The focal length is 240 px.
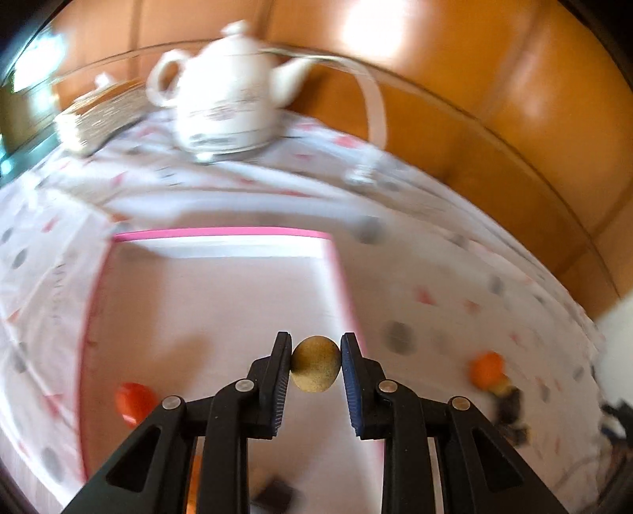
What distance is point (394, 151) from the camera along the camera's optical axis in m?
0.349

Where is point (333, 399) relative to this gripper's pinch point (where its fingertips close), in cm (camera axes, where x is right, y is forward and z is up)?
(1.3, 2.3, -5.1)

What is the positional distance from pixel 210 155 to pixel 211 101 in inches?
3.08

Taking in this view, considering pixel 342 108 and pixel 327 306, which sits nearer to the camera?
pixel 327 306

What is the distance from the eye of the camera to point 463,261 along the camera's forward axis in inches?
10.71

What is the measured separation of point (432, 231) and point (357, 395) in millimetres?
248

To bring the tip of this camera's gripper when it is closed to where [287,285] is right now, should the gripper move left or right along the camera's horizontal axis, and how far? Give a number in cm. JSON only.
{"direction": "left", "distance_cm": 2.2}

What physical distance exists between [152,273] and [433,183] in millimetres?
397

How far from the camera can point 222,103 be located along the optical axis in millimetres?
214

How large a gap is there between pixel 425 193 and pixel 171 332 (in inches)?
14.94

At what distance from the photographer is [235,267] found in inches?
7.60

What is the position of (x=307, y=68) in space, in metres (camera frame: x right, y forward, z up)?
(-0.009, 0.229, 0.267)

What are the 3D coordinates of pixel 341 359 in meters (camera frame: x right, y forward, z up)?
(0.013, 0.111, -0.040)

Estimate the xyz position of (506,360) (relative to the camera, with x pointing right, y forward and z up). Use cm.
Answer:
(24.3, 22.3, -10.8)

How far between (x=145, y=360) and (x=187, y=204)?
0.513 ft

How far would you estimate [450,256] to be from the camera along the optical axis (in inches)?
10.57

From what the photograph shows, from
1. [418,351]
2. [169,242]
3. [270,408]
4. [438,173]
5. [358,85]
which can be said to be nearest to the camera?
[270,408]

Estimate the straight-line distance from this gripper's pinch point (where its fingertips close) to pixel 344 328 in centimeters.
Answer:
3.7

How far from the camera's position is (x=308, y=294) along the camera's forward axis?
0.195 metres

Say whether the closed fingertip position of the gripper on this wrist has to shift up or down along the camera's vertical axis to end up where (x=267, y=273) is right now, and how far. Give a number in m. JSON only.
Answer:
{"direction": "up", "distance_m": 0.036}

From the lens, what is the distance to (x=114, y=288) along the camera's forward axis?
14.9 centimetres

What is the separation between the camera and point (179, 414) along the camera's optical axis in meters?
0.056

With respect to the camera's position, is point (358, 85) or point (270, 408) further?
point (358, 85)

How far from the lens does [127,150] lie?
10.23 inches

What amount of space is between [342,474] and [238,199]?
0.251 meters

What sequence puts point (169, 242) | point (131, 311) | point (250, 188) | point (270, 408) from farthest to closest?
point (250, 188)
point (169, 242)
point (131, 311)
point (270, 408)

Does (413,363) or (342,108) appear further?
(342,108)
